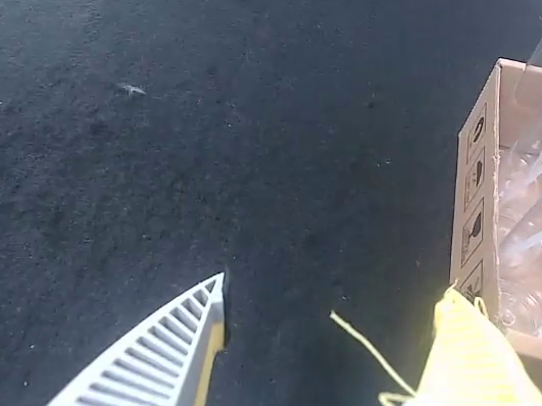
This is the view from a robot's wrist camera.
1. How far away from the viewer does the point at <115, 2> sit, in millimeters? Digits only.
324
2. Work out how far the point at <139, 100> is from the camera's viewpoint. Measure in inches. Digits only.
10.6
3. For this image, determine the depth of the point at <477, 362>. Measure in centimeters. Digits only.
9.9
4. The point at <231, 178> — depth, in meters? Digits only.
0.242
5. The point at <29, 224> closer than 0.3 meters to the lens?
yes
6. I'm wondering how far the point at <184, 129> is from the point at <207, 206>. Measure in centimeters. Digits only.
5.5
